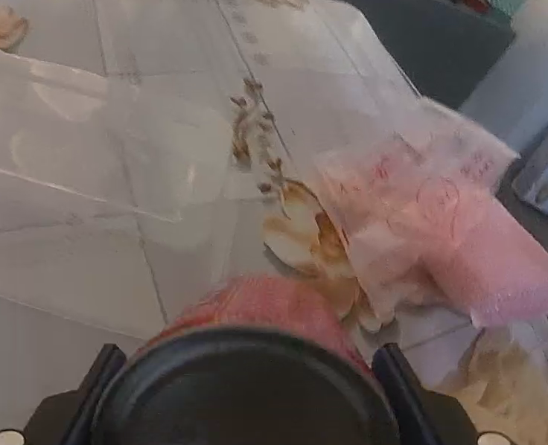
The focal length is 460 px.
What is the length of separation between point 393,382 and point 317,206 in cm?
16.5

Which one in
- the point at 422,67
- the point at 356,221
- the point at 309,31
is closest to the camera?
the point at 356,221

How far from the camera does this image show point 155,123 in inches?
9.53

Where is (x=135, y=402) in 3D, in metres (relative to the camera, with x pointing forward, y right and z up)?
(0.081, -0.027, -0.035)

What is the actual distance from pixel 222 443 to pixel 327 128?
0.804 ft

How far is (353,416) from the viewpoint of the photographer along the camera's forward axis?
82mm

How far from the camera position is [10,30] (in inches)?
9.57

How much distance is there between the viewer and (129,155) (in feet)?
0.73

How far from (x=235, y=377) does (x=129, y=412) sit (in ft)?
0.07

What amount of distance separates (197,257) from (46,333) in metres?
0.08

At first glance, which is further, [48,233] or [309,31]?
[309,31]

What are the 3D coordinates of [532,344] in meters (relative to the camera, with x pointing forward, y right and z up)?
(0.261, 0.172, -0.078)

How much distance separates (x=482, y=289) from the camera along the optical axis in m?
0.21

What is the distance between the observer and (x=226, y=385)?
0.08 meters

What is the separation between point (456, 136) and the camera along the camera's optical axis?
197mm

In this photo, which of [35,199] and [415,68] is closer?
[35,199]

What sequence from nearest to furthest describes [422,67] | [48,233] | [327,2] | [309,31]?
[48,233]
[309,31]
[327,2]
[422,67]

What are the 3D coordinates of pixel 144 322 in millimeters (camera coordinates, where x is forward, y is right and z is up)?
(179, -53, -41)

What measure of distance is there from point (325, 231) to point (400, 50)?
2.826 ft

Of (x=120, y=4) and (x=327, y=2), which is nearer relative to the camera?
(x=120, y=4)

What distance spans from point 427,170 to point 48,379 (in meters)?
0.19

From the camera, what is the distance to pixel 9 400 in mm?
139

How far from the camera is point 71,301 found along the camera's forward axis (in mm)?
171
